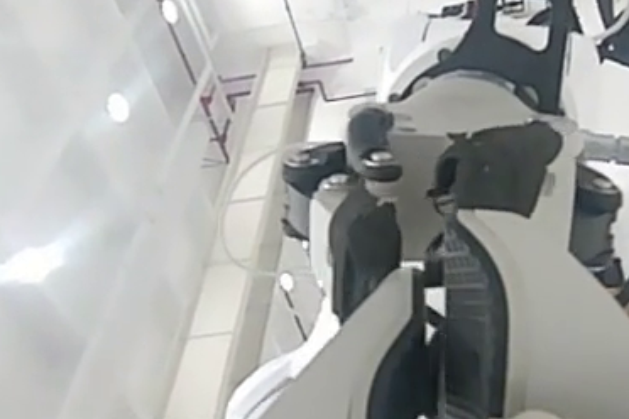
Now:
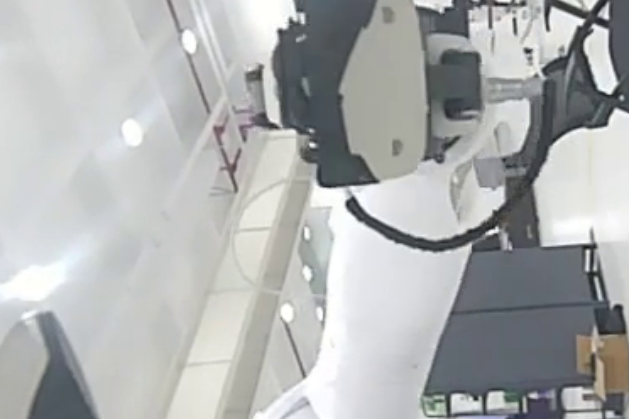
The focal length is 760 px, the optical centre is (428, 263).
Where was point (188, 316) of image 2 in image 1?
[188, 291]
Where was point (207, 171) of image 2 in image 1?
[197, 143]
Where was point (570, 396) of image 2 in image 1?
hidden
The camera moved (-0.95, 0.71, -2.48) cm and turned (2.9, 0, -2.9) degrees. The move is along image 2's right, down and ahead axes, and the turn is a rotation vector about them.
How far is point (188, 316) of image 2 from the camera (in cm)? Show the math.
Same point in image 1: (188, 291)
Lens distortion: small
Without the rotation = (188, 291) rotated by (-2.9, 0, 2.9) degrees = (185, 317)
Shift in x = 185 - 188 = -3 px, too small to triangulate
Estimated depth ≈ 586.0 cm
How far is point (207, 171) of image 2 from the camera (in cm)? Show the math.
Same point in image 1: (197, 143)
Lens distortion: small
Without the rotation = (197, 143) rotated by (-2.9, 0, 2.9) degrees = (204, 171)
Shift in x = 204 - 207 = -3 px, too small to triangulate
Estimated depth ≈ 634.3 cm
